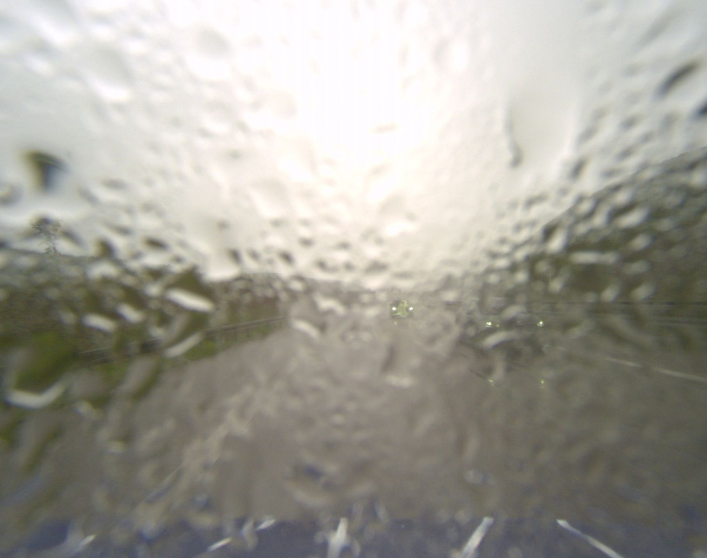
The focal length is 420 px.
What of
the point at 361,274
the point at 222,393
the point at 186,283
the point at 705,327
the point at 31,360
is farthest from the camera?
the point at 186,283

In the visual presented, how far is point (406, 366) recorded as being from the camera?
10388mm

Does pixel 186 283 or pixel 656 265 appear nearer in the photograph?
pixel 186 283

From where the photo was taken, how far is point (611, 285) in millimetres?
61061

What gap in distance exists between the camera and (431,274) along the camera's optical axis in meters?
2.99

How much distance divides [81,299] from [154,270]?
24856mm

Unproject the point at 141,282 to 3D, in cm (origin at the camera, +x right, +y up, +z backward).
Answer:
(-1452, -29, -2859)

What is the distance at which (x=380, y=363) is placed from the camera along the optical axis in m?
11.0

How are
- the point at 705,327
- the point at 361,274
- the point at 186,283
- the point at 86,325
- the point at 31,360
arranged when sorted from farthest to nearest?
the point at 186,283
the point at 86,325
the point at 705,327
the point at 31,360
the point at 361,274

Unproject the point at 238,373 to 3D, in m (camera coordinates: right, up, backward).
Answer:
(-2.82, -2.30, -10.09)

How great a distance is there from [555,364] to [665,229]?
84.9 metres

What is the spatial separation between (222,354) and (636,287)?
2273 inches

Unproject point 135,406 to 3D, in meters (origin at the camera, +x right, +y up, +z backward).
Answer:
(-3.67, -2.15, -6.88)

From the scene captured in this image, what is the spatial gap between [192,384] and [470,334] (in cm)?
967

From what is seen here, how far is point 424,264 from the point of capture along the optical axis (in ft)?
9.57

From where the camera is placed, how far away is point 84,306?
16.6 meters

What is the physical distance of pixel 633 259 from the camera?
72366 millimetres

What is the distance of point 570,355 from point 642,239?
83947 millimetres

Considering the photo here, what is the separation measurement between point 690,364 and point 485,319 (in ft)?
21.3

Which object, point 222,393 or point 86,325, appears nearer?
point 222,393

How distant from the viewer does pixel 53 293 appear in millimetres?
15301

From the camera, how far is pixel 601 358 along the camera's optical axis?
37.7ft

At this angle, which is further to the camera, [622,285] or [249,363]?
[622,285]
